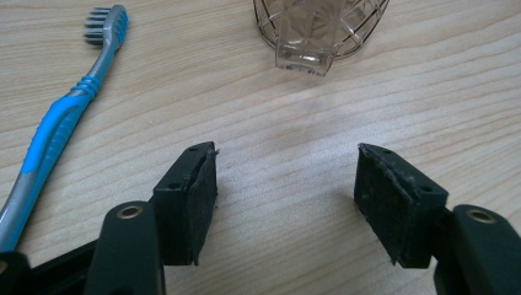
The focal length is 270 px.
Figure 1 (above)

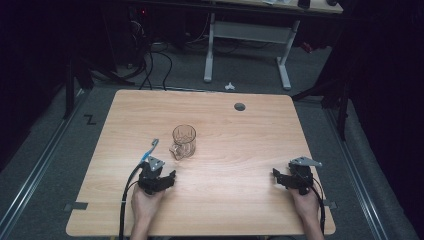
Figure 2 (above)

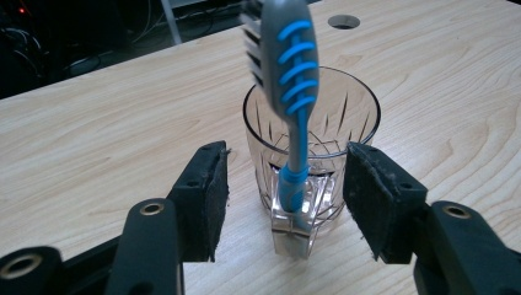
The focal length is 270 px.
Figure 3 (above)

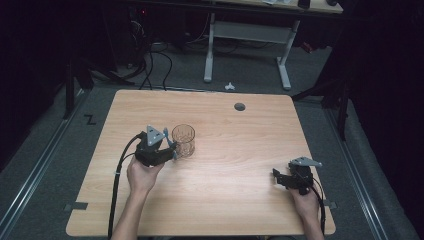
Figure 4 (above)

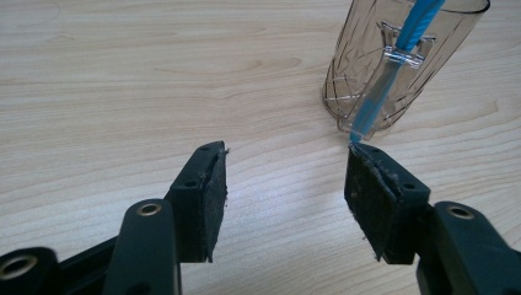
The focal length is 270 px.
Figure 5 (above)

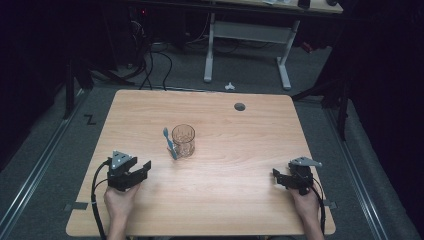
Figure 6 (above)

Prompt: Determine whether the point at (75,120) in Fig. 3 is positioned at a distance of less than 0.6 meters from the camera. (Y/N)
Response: Y

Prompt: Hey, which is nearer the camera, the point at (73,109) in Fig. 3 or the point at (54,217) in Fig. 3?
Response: the point at (54,217) in Fig. 3

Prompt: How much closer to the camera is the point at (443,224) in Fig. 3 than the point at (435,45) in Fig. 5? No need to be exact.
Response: 0.09 meters

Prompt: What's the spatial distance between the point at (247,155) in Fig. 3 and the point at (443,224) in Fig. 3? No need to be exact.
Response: 0.21 meters

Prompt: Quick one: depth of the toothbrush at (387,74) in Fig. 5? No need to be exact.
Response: 0.15 meters

